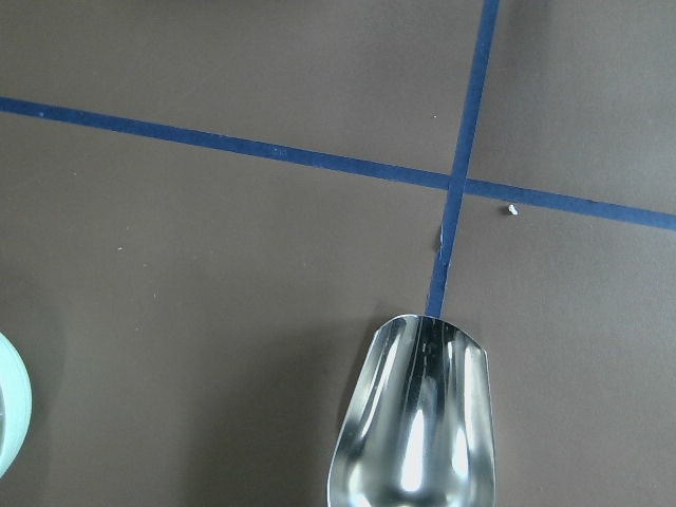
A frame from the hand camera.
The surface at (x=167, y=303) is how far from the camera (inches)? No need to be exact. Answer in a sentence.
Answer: That's 13 inches.
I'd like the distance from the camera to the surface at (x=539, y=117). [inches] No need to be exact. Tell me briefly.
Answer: Around 13 inches.
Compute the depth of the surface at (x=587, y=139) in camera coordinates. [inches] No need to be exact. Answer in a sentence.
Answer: It's 13 inches away.
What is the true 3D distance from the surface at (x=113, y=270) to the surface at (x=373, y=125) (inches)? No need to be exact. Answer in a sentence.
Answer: They're about 8 inches apart.
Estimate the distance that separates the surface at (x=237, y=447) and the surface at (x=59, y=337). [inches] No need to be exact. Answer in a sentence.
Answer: It's about 6 inches.
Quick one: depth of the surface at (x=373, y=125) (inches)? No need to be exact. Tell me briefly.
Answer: 13 inches.
